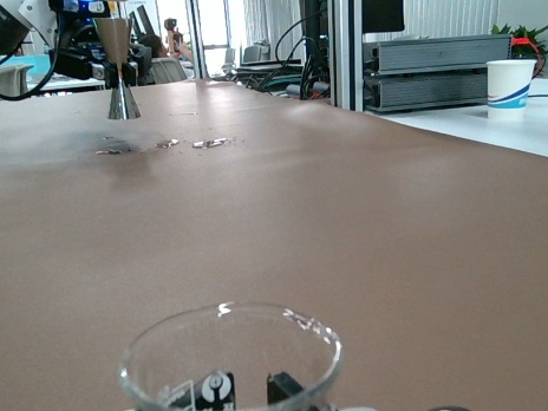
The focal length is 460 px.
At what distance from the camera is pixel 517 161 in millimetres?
440

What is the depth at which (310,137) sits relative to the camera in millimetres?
603

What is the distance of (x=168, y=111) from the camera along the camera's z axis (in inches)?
38.69

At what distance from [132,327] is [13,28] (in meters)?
0.560

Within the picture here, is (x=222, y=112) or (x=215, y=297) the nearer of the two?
(x=215, y=297)

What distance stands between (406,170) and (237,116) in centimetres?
46.6

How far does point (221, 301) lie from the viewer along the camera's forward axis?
9.30 inches

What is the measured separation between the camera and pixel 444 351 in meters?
0.185

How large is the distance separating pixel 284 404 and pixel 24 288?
0.703 ft

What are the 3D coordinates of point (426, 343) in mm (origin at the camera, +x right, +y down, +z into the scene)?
(65, 59, 191)

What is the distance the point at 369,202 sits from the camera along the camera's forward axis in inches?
14.14

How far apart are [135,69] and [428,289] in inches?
19.20

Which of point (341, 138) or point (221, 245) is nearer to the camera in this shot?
point (221, 245)

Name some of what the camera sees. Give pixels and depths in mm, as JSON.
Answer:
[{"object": "cup", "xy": [230, 384], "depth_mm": 145}, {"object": "wet patches", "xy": [211, 142], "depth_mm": 628}, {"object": "jigger", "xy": [113, 37], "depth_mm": 559}]

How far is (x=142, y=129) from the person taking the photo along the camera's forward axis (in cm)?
78.4

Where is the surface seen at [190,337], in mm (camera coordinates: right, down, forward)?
(-29, 46, 160)

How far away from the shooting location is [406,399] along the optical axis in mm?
162

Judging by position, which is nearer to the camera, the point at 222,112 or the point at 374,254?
the point at 374,254
